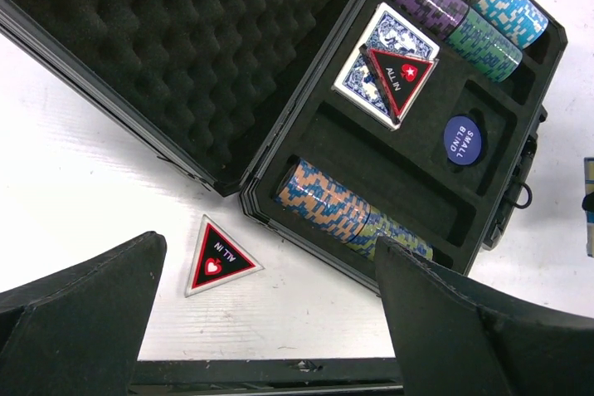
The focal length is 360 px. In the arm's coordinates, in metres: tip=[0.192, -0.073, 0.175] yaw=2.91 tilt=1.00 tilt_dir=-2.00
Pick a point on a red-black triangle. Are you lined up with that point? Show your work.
Red-black triangle: at (221, 262)
Spot straight below the gripper: (220, 236)
Error right in the image ≈ 0.002 m
Error up in the image ≈ -0.023 m
Image right, in the arm's axes = (cos(yaw), sin(yaw)) = (cos(2.91), sin(2.91)) = (-0.973, 0.230)
Image up, in the arm's axes = (-sin(yaw), cos(yaw)) = (-0.230, -0.973)
Move = error right × image right + error up × image up = 0.002 × (-0.973, 0.230) + (-0.023) × (-0.230, -0.973) = (0.003, 0.023) m
New position = tip + move = (0.192, -0.073) + (0.003, 0.023) = (0.195, -0.050) m
Distance to move = √(0.003² + 0.023²) = 0.023 m
Lined up (within 0.02 m)? 0.023 ≥ 0.02, so no
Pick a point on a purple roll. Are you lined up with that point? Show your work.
Purple roll: at (439, 13)
Spot straight below the gripper: (220, 236)
Error right in the image ≈ 0.176 m
Error up in the image ≈ 0.193 m
Image right, in the arm's axes = (cos(yaw), sin(yaw)) = (cos(2.91), sin(2.91)) = (-0.973, 0.230)
Image up, in the arm's axes = (-sin(yaw), cos(yaw)) = (-0.230, -0.973)
Move = error right × image right + error up × image up = 0.176 × (-0.973, 0.230) + 0.193 × (-0.230, -0.973) = (-0.216, -0.147) m
New position = tip + move = (0.192, -0.073) + (-0.216, -0.147) = (-0.024, -0.220) m
Distance to move = √((-0.216)² + (-0.147)²) = 0.261 m
Lined up (within 0.02 m)? 0.261 ≥ 0.02, so no
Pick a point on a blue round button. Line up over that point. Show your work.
Blue round button: at (461, 134)
Spot straight below the gripper: (220, 236)
Error right in the image ≈ 0.226 m
Error up in the image ≈ 0.097 m
Image right, in the arm's axes = (cos(yaw), sin(yaw)) = (cos(2.91), sin(2.91)) = (-0.973, 0.230)
Image up, in the arm's axes = (-sin(yaw), cos(yaw)) = (-0.230, -0.973)
Move = error right × image right + error up × image up = 0.226 × (-0.973, 0.230) + 0.097 × (-0.230, -0.973) = (-0.242, -0.042) m
New position = tip + move = (0.192, -0.073) + (-0.242, -0.042) = (-0.050, -0.115) m
Distance to move = √((-0.242)² + (-0.042)²) = 0.246 m
Already lined up (within 0.02 m)? 0.246 ≥ 0.02, so no
